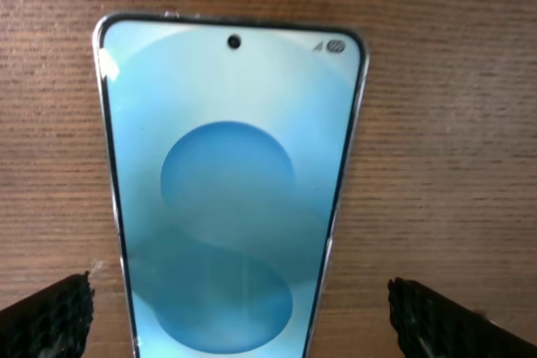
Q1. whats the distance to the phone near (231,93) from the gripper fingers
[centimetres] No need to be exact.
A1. 6

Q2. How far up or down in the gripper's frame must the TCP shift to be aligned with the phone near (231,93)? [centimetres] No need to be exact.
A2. up: 5

